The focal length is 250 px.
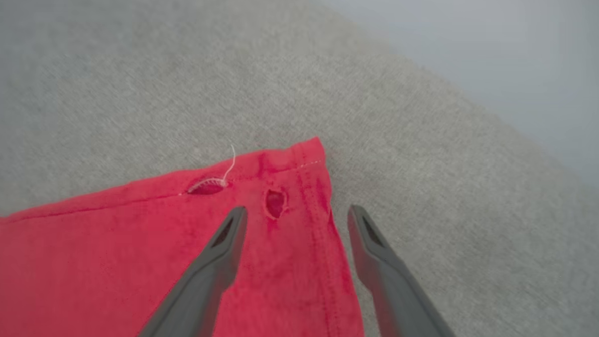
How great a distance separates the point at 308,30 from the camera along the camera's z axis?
0.20 m

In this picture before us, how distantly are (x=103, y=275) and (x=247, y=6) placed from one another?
0.22 meters

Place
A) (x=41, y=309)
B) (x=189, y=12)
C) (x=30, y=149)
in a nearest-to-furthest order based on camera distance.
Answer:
(x=41, y=309) < (x=30, y=149) < (x=189, y=12)

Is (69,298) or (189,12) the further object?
(189,12)

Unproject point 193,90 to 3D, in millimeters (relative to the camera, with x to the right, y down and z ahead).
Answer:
(-77, -57, 178)

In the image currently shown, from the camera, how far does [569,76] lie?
225mm

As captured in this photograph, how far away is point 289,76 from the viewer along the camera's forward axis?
18.7cm

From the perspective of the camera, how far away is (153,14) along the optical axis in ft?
0.65

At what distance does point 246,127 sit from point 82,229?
0.12m

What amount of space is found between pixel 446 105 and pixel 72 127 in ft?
0.89

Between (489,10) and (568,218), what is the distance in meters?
0.18

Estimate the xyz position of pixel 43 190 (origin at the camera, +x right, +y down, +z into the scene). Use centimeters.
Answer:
(-17.1, 1.5, 15.5)

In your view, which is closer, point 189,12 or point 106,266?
point 106,266

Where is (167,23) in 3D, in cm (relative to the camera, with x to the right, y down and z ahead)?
(-10.6, -11.7, 19.5)

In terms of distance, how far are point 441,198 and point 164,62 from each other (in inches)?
8.72

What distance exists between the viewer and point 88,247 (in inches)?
5.82

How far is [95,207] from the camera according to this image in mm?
154

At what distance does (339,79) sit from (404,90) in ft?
0.17

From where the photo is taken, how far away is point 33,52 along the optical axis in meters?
0.18

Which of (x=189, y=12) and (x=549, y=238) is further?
(x=189, y=12)

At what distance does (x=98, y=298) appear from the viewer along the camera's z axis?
0.14 meters

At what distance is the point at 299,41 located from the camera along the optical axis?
199 mm

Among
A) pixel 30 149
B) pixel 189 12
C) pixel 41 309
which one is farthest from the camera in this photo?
pixel 189 12
